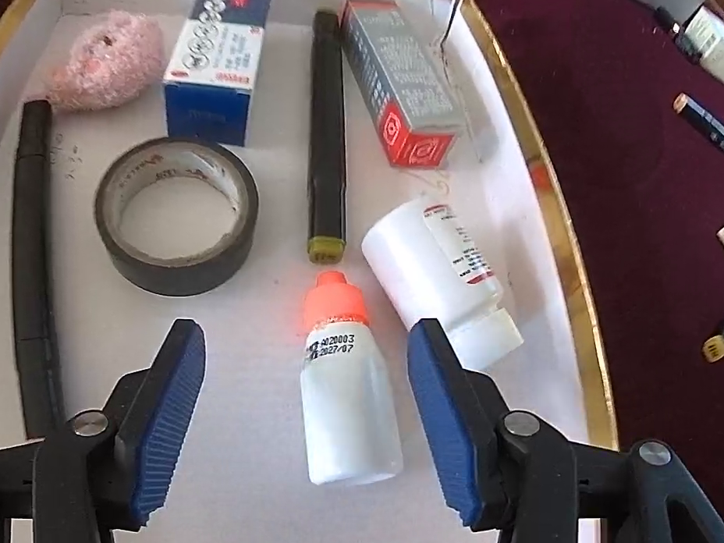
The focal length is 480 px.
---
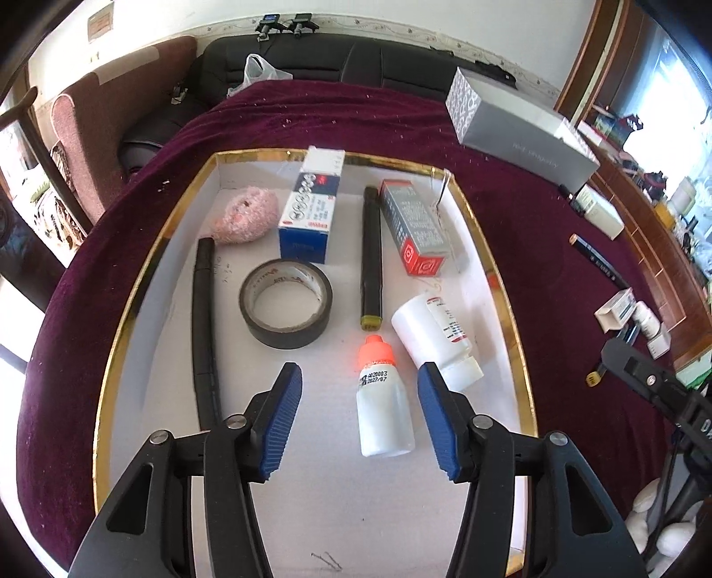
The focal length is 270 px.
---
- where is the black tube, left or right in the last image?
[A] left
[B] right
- [A] left
